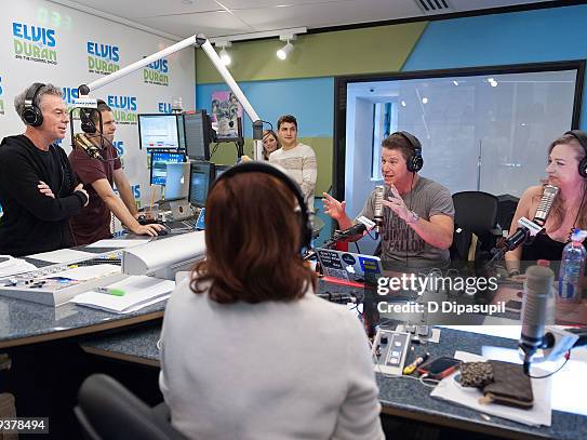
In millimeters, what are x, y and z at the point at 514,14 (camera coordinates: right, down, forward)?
(2025, -1886, 4039)

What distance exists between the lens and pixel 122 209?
9.42 feet

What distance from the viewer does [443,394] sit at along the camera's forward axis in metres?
1.14

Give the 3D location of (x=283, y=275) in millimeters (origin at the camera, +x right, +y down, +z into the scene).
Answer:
(-18, 103, 837)

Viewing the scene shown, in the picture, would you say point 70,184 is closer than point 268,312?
No

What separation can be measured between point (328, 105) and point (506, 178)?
2.03 meters

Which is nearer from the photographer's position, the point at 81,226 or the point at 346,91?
the point at 81,226

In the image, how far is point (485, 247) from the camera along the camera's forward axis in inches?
112

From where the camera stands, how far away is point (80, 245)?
270 cm

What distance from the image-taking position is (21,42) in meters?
3.70

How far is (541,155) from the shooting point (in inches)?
164

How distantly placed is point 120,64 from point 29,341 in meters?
3.96

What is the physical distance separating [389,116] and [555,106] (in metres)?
2.72

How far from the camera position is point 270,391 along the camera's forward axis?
0.80 meters

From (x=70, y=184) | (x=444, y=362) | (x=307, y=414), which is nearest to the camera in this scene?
(x=307, y=414)

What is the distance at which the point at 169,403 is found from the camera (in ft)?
3.07

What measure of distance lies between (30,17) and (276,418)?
4.19 meters

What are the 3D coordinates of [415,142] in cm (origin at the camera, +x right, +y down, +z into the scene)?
(65, -41, 234)

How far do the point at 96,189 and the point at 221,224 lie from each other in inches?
90.7

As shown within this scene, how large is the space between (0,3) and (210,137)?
1929 millimetres

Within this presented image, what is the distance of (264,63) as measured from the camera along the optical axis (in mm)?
5225

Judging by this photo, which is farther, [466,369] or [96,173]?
[96,173]

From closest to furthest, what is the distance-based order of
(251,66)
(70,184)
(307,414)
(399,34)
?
(307,414), (70,184), (399,34), (251,66)
